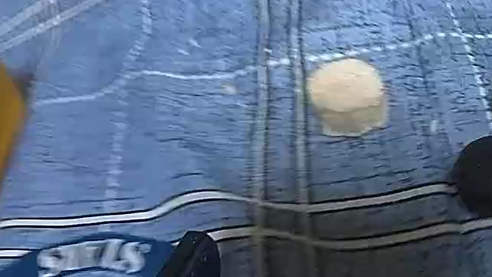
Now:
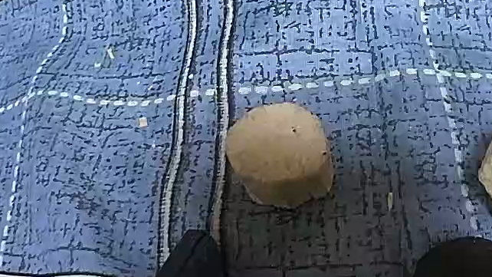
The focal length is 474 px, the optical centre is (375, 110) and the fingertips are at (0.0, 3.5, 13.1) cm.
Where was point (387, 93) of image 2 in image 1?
[424, 52]
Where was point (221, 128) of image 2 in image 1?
[296, 87]
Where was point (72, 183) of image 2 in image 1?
[173, 137]
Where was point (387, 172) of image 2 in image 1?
[429, 106]
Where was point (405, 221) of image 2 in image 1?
[446, 138]
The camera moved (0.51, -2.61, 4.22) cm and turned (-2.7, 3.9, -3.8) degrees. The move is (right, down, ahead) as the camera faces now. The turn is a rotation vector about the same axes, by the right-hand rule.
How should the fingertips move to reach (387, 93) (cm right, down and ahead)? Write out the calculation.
Match in image 1: (424, 52)
Lens distortion: small
Without the rotation = (424, 52) rotated by (2.7, -3.9, 3.8) degrees = (396, 32)
Parallax in y = 32 - 93 = -61 px
Pixels from centre = 32 - 110 = -78 px
Depth = (focal length · move down - pixels from centre · move ahead) / parallax = (474 · (-2.61) - (-78) · 4.22) / (-61) = (-1237.14 - (-329.16)) / (-61) = -907.98 / (-61) = 14.9 cm
Right of the camera = (x - centre x) · depth / focal length = (387 - 375) · 14.9 / 474 = 0.4 cm
Down from the camera = (y - centre y) · depth / focal length = (93 - 110) · 14.9 / 474 = -0.5 cm
From the fingertips = (right, down, depth) - fingertips = (0.4, -0.5, 14.9) - (0.0, 3.5, 13.1) = (0.4, -4.0, 1.8) cm
Between the fingers? no
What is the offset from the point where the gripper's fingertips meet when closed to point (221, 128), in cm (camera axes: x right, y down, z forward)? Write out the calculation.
Match in image 1: (296, 87)
Lens distortion: small
Without the rotation = (296, 87) rotated by (2.7, -3.9, 3.8) degrees = (265, 58)
Parallax in y = 58 - 128 = -70 px
Pixels from centre = 58 - 110 = -52 px
Depth = (focal length · move down - pixels from centre · move ahead) / parallax = (474 · (-2.61) - (-52) · 4.22) / (-70) = (-1237.14 - (-219.44)) / (-70) = -1017.7 / (-70) = 14.5 cm
Right of the camera ≈ -4.9 cm
Down from the camera ≈ 0.6 cm
From the fingertips = (right, down, depth) - fingertips = (-4.9, 0.6, 14.5) - (0.0, 3.5, 13.1) = (-4.9, -2.9, 1.4) cm
Between the fingers? no
